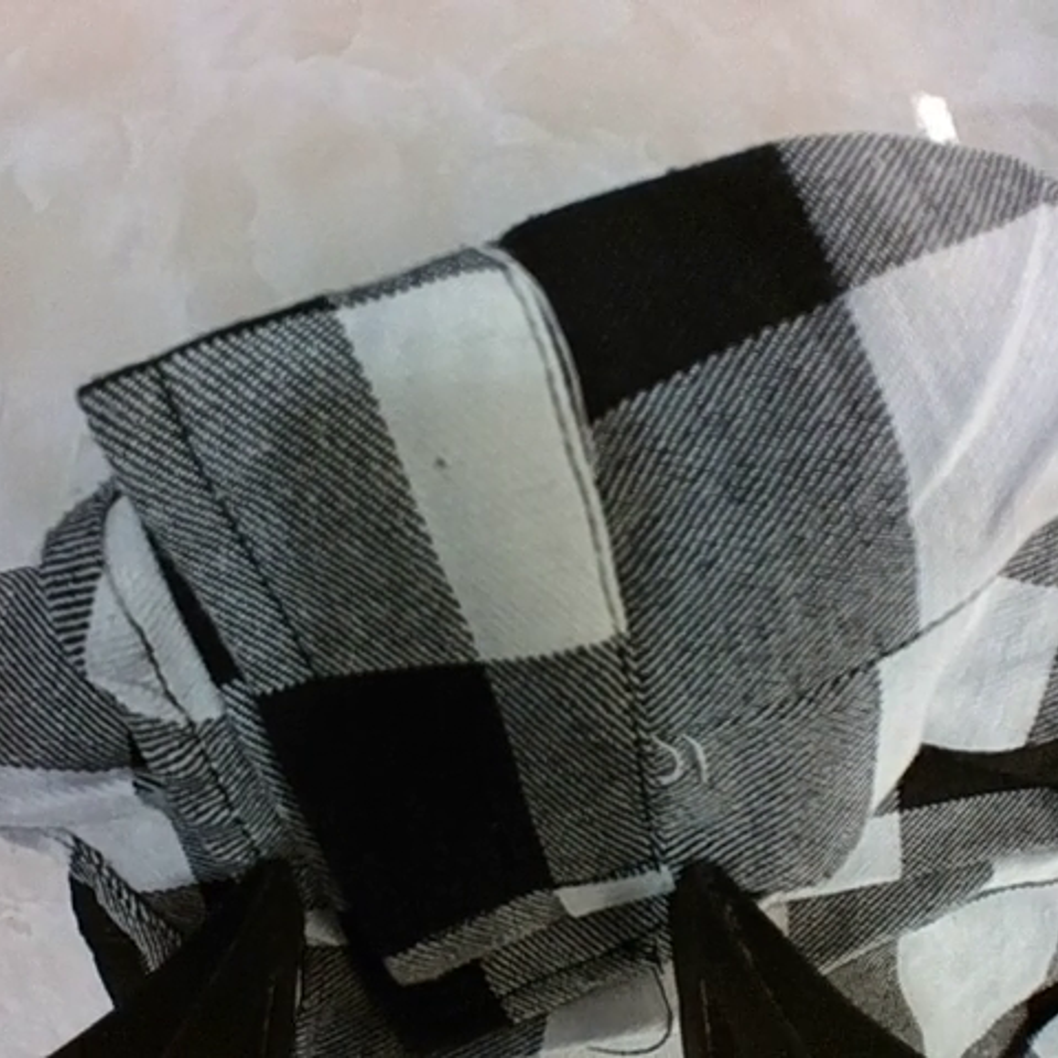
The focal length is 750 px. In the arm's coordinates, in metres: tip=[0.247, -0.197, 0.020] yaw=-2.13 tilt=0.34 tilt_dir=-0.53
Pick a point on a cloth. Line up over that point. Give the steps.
Cloth: pixel (726, 519)
Going straight down, the gripper lands at: (486, 905)
Gap right in the picture ≈ 0.023 m
Gap up in the picture ≈ 0.054 m
Picture right, in the arm's axes = (cos(yaw), sin(yaw)) = (cos(-2.13), sin(-2.13)) = (-0.531, -0.848)
Picture up, in the arm's axes = (-sin(yaw), cos(yaw)) = (0.848, -0.531)
Move = gap right × picture right + gap up × picture up = 0.023 × (-0.531, -0.848) + 0.054 × (0.848, -0.531) = (0.034, -0.048) m
Goal = tip + move = (0.247, -0.197) + (0.034, -0.048) = (0.281, -0.245) m
Length of the move = √(0.034² + (-0.048)²) = 0.059 m
Lined up to begin with (within 0.02 m)? 0.059 ≥ 0.02, so no
